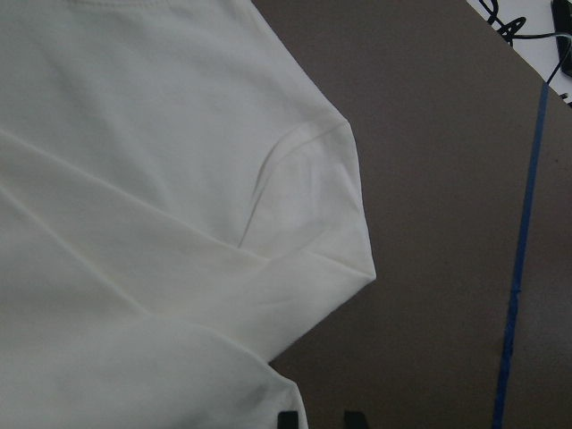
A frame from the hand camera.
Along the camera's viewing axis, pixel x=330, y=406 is 9in out.
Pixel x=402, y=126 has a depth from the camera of 12in.
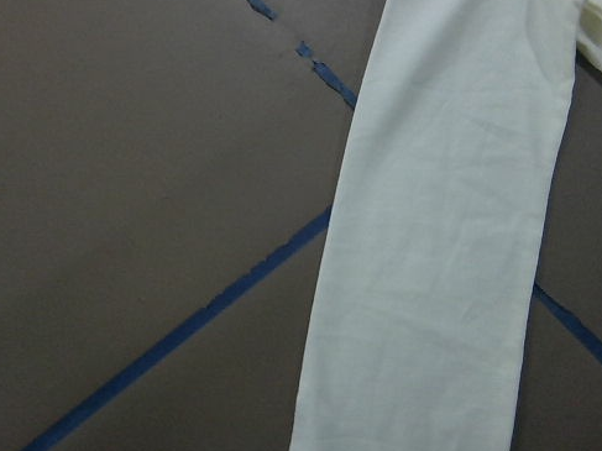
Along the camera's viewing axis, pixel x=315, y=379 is 14in out.
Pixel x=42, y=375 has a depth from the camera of 13in.
